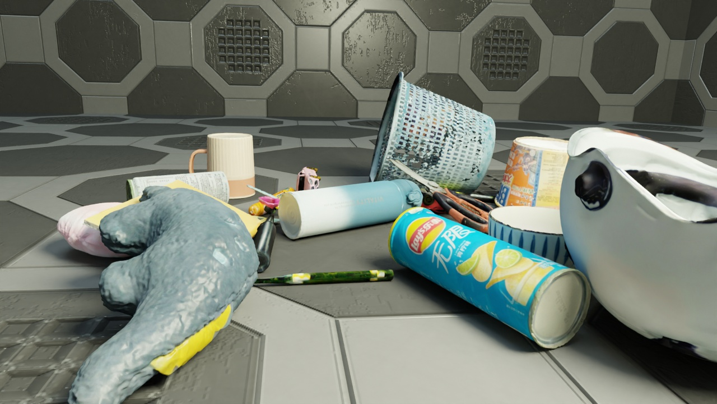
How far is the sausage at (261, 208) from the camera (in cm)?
83.9
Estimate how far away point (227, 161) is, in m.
0.876
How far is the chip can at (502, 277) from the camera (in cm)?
50.3
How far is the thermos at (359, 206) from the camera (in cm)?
74.0
